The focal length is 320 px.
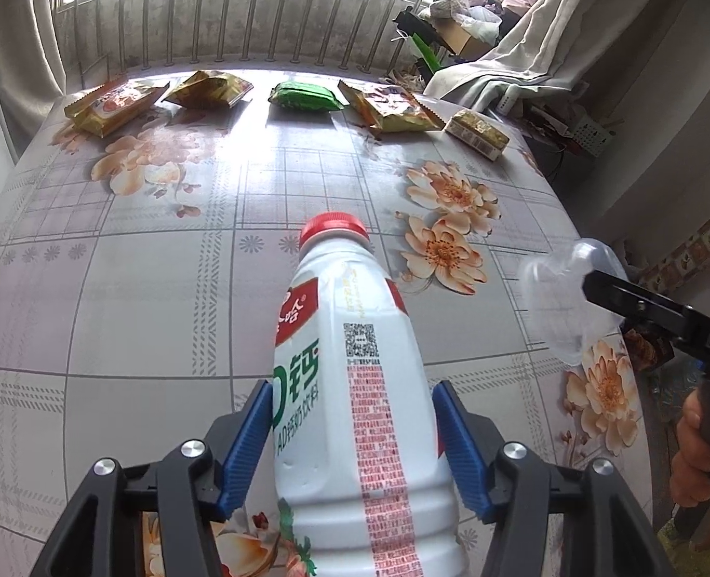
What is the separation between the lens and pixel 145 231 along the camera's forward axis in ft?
0.58

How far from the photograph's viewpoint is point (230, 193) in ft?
0.69

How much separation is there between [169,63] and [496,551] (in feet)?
7.01

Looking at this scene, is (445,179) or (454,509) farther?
(445,179)

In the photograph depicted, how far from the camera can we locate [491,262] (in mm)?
248

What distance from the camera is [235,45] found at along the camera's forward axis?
1.35m

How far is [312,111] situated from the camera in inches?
11.91

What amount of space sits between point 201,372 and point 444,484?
12.3cm

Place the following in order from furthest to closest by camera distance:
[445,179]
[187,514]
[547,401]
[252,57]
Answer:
[252,57] → [445,179] → [547,401] → [187,514]

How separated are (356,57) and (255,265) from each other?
2000mm

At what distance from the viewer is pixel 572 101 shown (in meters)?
0.77

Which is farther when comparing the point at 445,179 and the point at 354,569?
the point at 445,179

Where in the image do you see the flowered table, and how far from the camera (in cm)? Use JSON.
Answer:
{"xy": [141, 298], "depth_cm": 15.3}

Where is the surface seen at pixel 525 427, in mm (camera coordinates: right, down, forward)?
(114, 90, 176)

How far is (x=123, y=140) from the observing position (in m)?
0.22

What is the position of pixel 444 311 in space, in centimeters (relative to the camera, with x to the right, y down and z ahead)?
(5.9, 1.5, 20.6)

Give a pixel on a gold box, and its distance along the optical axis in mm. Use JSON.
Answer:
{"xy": [477, 133], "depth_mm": 340}

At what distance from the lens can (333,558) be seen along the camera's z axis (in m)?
0.07

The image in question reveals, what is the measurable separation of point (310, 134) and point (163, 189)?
0.14 m

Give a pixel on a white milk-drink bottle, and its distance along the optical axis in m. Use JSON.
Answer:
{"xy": [353, 411], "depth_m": 0.090}
